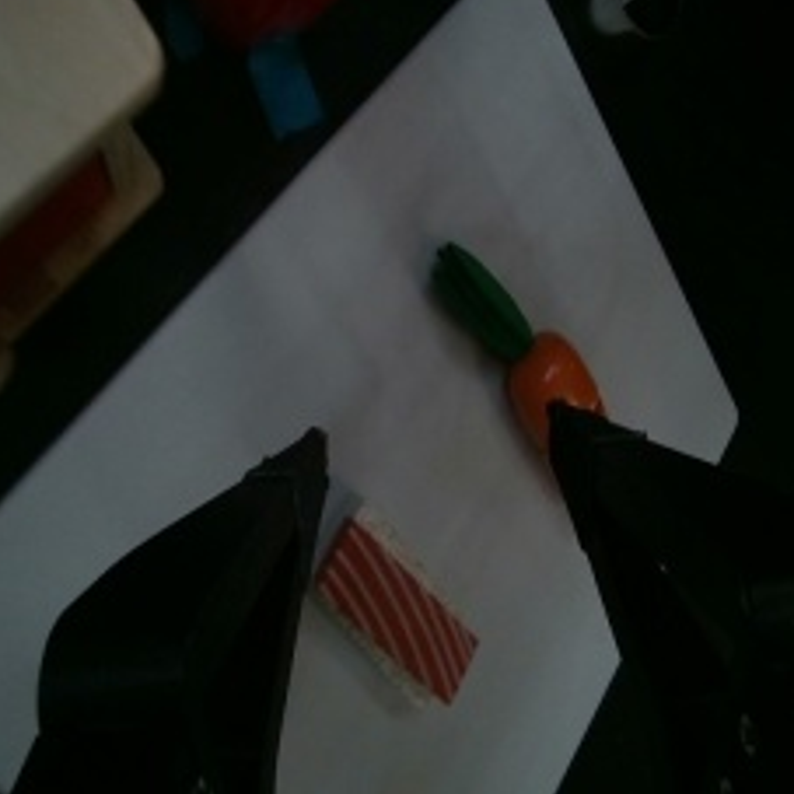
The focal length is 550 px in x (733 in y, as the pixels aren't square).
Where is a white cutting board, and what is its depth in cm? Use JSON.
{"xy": [491, 138], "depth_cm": 25.8}
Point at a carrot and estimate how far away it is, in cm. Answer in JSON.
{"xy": [543, 365], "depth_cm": 23.7}
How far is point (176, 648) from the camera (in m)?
0.070
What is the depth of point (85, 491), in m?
0.194
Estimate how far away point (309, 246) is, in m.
0.225
